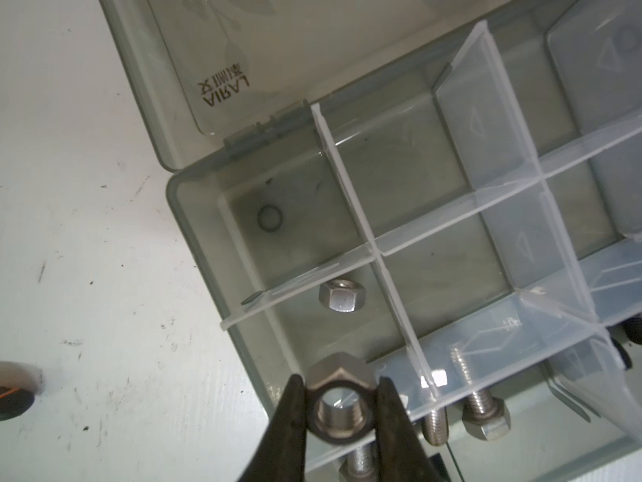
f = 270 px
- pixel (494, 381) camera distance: 0.106 m
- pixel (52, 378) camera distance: 0.186 m
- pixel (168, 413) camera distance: 0.182 m
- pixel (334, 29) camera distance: 0.152 m
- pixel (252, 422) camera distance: 0.177 m
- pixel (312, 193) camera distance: 0.165 m
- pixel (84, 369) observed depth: 0.184 m
